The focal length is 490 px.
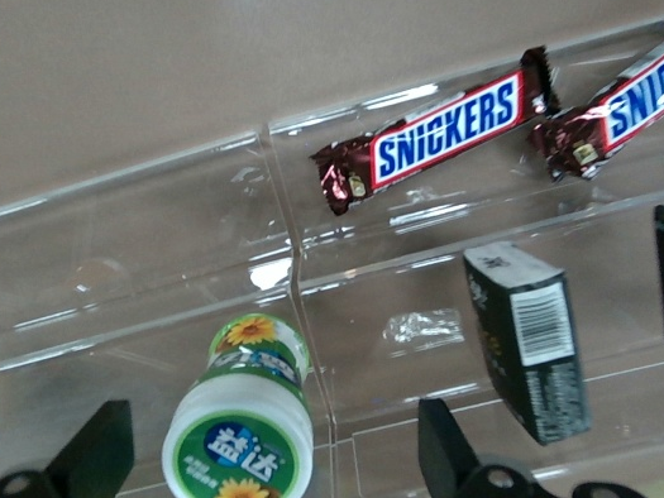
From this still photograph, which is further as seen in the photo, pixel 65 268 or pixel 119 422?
pixel 65 268

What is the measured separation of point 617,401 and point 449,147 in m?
0.23

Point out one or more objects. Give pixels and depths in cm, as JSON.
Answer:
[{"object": "green gum", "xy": [238, 446], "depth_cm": 17.4}]

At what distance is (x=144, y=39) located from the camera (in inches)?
11.72

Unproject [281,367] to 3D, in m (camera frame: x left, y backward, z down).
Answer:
(0.021, -0.206, 0.050)

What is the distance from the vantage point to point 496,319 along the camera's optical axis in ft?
0.68

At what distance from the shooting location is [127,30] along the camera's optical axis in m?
0.30

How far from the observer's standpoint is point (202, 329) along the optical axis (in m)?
0.34

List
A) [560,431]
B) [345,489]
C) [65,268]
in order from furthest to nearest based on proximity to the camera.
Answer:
[345,489] → [65,268] → [560,431]

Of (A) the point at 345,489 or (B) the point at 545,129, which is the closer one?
(B) the point at 545,129

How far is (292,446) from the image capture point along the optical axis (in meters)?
0.18

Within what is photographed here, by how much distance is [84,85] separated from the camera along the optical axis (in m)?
0.30

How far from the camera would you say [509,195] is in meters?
0.33

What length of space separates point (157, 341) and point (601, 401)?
32.2cm

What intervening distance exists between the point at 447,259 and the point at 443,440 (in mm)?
230

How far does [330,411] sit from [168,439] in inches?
7.88

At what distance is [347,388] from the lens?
13.99 inches

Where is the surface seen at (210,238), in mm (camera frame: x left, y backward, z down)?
(83, -328, -7)
